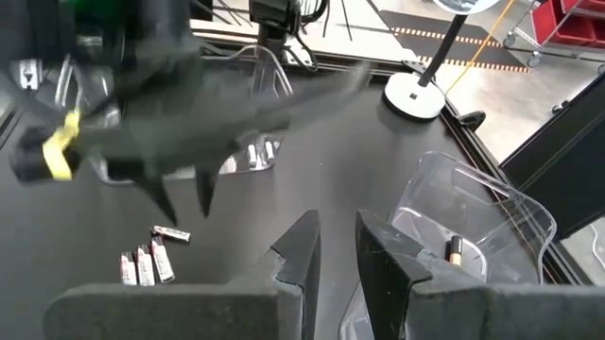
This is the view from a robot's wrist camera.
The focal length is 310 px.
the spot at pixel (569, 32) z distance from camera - 368 cm
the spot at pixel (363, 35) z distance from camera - 331 cm
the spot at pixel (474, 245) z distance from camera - 44 cm
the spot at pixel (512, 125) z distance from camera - 267 cm
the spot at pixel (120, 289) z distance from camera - 4 cm
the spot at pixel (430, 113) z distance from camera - 63 cm
